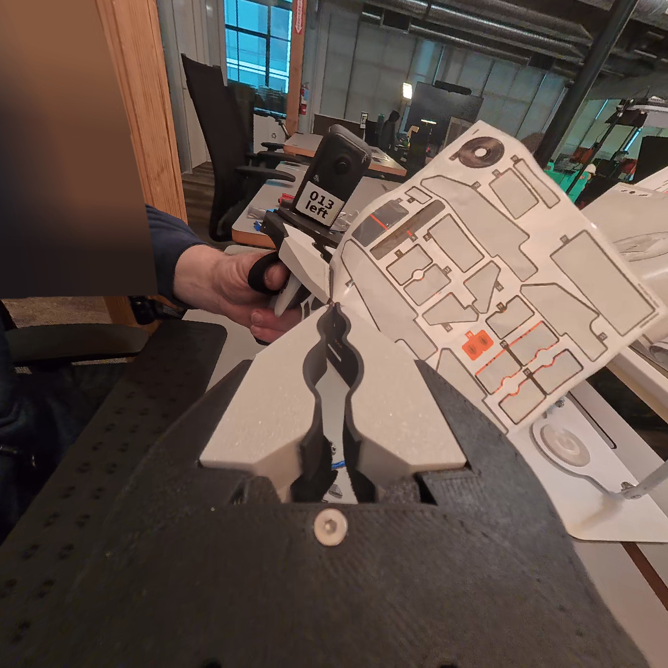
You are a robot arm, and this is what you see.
The black chair seen at (108, 346) and point (526, 172) sit about six hundred forty-eight millimetres from each other.
In this photo, of the white booklet seen at (635, 231) and the black chair seen at (108, 346), the more distant one is the black chair.
The picture puts point (412, 8) at a depth of four thousand nine hundred twenty-one millimetres.
Relative to the camera, point (281, 342) sits at a depth of one hundred three millimetres.
Point (526, 172) is at a depth of one hundred forty-nine millimetres.
Point (125, 339) has a depth from the camera of five hundred forty-one millimetres.
Ranking point (608, 320) and point (603, 479) by depth, the farther comes out as point (603, 479).
In this image, the depth of point (151, 81) is roughly five hundred twenty-eight millimetres.
